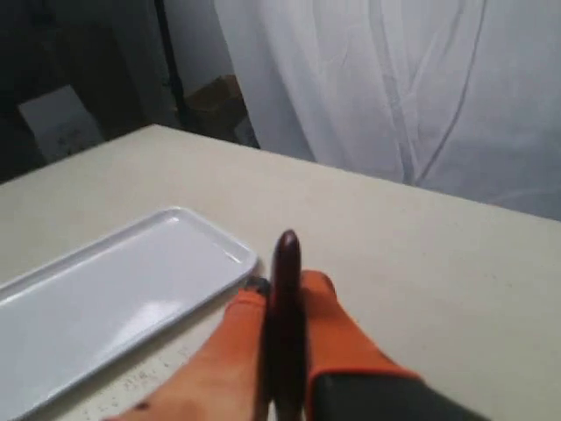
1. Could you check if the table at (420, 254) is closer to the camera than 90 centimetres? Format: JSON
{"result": true}
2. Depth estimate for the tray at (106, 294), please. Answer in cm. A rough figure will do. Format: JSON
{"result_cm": 44}
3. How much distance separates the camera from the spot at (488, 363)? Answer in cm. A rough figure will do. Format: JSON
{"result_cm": 30}
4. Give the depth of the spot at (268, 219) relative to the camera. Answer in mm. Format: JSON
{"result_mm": 520}
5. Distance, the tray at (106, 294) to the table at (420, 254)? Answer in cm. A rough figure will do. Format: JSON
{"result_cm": 32}
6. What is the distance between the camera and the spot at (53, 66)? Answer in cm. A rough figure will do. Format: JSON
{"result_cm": 157}
